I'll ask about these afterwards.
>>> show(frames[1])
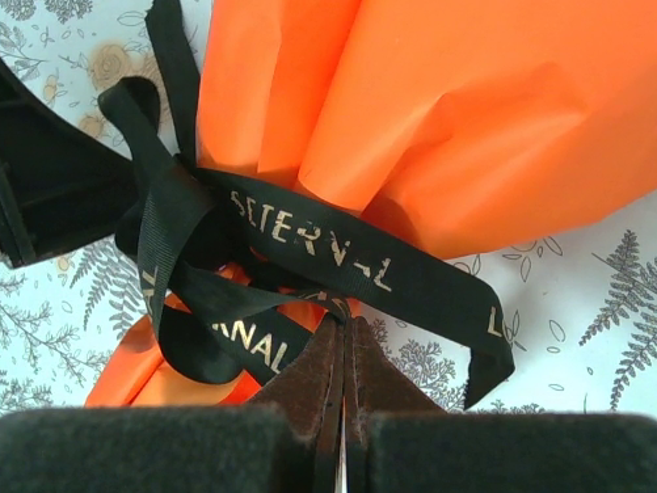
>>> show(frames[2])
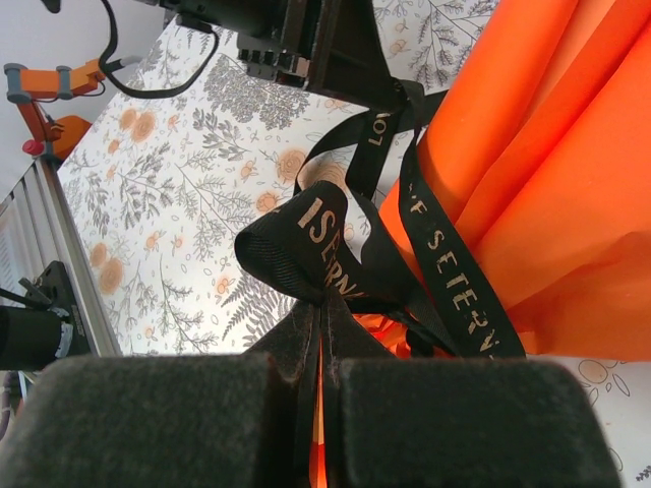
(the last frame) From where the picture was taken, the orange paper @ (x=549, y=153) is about 16.4 centimetres away.
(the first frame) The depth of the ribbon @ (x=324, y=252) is 18.0 centimetres.
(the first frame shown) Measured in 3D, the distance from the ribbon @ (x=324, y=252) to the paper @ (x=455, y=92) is 6.9 centimetres.
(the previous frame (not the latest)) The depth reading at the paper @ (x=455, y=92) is 14.3 centimetres.
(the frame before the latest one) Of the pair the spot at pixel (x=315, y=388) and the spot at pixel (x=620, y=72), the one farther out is the spot at pixel (x=620, y=72).
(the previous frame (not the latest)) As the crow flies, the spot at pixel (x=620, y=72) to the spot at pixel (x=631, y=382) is 12.8 centimetres.
